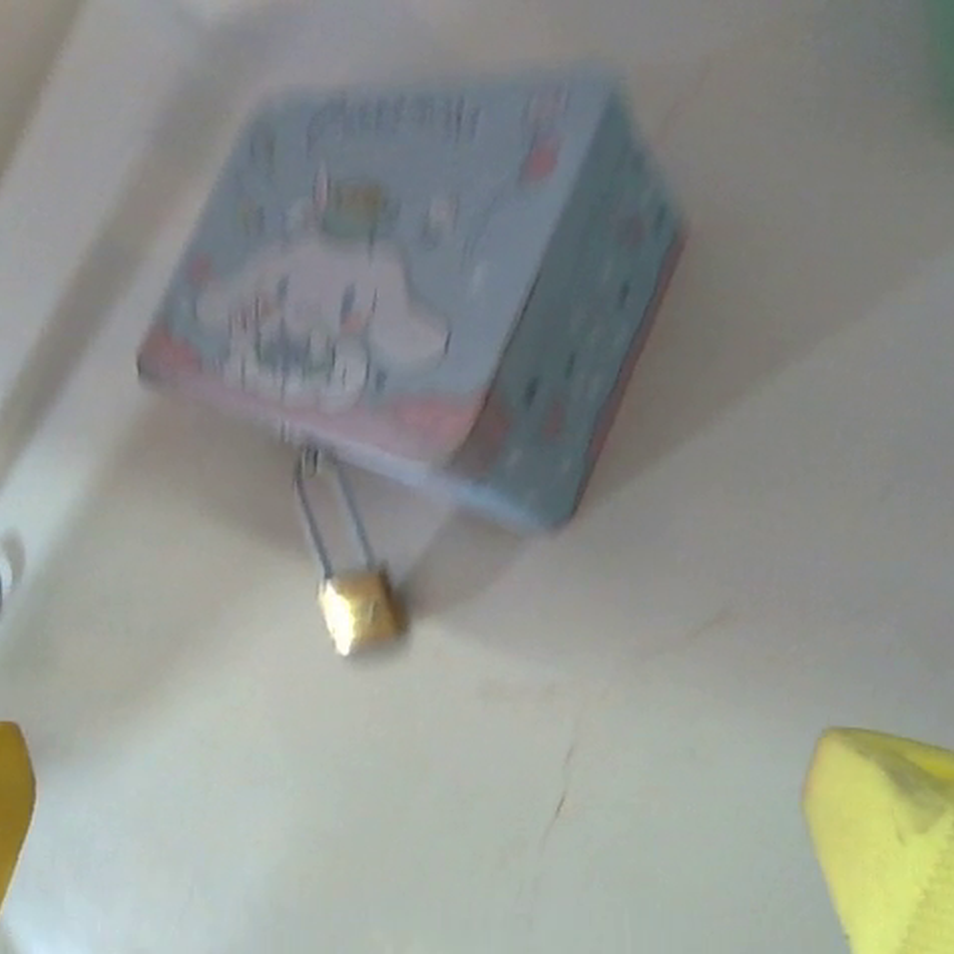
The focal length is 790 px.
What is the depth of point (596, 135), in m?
0.22
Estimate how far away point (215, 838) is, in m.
0.31
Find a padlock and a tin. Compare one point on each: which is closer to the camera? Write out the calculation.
Padlock: pixel (357, 610), depth ≈ 28.3 cm
Tin: pixel (413, 281), depth ≈ 23.8 cm
Depths: 23.8 < 28.3
Closer: tin
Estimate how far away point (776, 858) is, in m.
0.20
